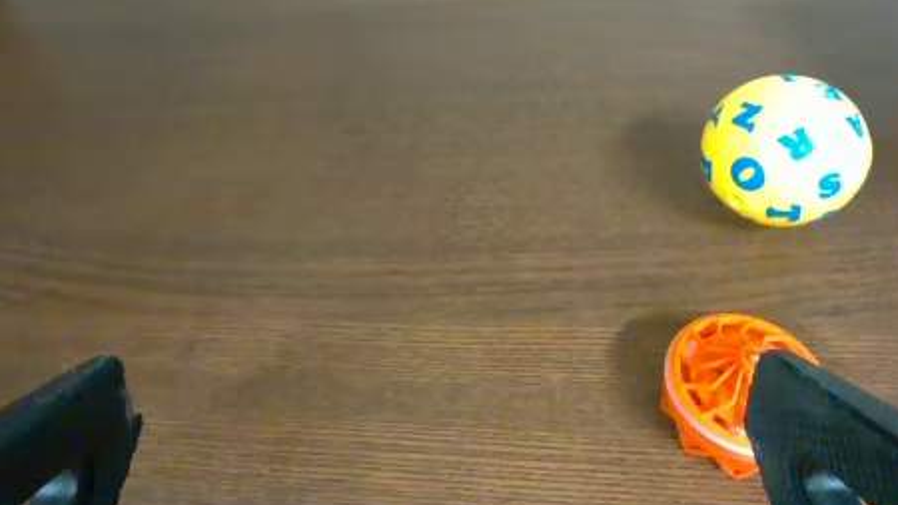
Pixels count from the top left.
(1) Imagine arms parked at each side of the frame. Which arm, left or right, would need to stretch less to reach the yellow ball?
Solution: right
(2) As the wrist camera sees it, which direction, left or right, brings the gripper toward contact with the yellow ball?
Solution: right
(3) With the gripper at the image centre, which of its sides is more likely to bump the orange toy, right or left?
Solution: right
